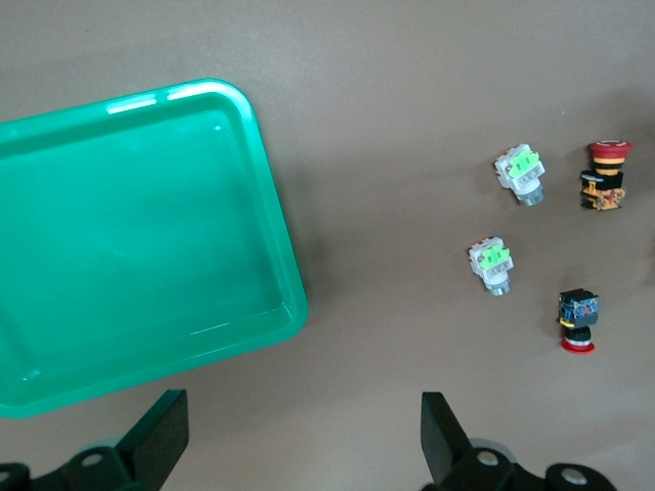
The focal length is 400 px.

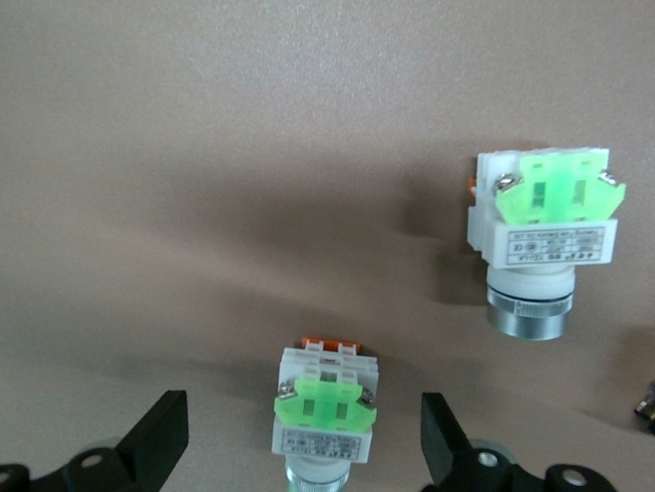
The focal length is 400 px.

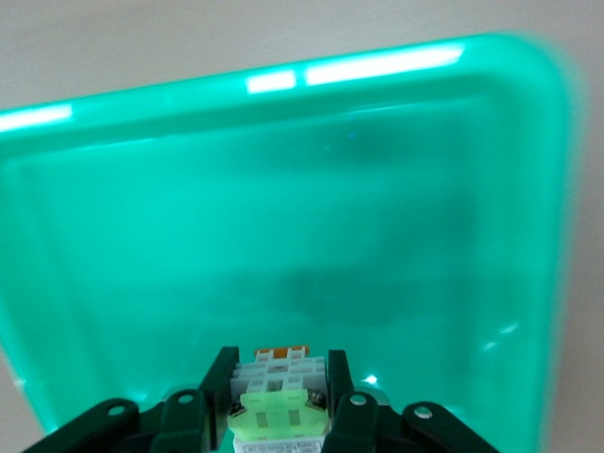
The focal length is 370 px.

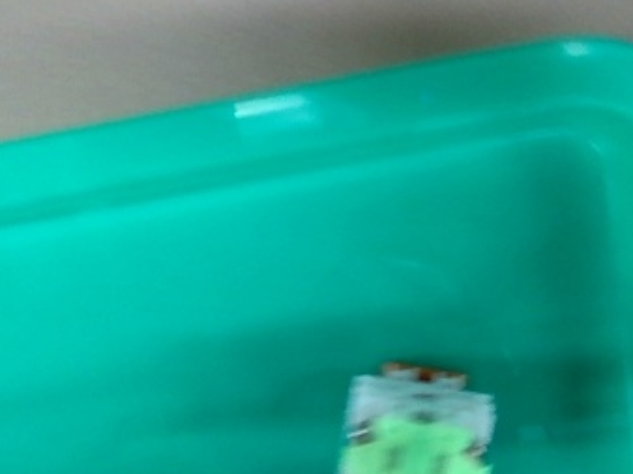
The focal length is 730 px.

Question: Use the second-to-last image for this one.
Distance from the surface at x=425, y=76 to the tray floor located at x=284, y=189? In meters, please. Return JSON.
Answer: {"estimate_m": 0.090}

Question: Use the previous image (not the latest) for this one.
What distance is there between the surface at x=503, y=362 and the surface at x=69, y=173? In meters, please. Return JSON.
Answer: {"estimate_m": 0.279}

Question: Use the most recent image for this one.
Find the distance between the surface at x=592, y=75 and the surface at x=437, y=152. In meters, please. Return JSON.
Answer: {"estimate_m": 0.046}

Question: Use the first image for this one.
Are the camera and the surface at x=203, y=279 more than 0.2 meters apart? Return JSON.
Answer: {"estimate": true}

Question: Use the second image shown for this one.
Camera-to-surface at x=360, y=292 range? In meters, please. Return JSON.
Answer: {"estimate_m": 0.156}

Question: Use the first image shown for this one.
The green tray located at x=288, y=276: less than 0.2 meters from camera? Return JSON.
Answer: {"estimate": false}

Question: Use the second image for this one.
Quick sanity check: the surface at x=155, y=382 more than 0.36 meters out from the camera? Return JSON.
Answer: {"estimate": false}

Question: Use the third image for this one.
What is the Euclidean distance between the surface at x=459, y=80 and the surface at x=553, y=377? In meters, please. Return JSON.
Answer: {"estimate_m": 0.191}

